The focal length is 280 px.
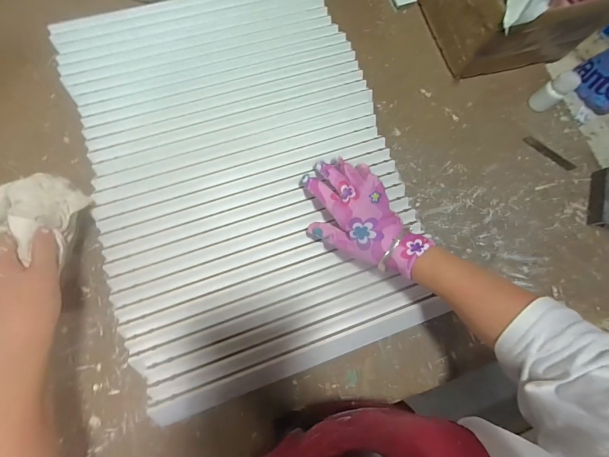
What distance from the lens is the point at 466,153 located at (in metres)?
0.497

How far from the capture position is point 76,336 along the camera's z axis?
38.6 centimetres

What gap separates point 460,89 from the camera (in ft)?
1.723

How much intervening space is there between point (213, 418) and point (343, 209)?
328mm

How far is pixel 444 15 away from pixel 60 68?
63.7 cm

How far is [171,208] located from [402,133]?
0.394 m

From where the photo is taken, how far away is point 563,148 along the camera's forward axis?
51.7cm

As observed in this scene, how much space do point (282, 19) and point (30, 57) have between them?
16.47 inches

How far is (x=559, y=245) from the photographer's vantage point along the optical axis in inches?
18.11

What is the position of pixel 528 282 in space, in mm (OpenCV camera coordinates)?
(353, 85, 447)

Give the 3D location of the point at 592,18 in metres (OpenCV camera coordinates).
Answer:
(0.469, -0.343, 0.462)

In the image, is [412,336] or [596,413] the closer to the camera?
[596,413]

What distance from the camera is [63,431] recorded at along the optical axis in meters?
0.367

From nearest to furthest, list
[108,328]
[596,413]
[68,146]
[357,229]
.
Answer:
[596,413] → [357,229] → [108,328] → [68,146]

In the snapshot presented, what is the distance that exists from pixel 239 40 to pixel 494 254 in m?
0.539

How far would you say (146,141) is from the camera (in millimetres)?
413

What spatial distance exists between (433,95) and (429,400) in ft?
3.435

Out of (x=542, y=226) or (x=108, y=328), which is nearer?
(x=108, y=328)

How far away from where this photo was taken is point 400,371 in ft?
1.344

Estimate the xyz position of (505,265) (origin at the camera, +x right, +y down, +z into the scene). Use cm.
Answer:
(32.2, 5.9, 45.5)

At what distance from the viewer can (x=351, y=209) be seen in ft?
1.211

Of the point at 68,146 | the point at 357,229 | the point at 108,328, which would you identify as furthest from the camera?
the point at 68,146

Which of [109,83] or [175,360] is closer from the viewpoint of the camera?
[175,360]
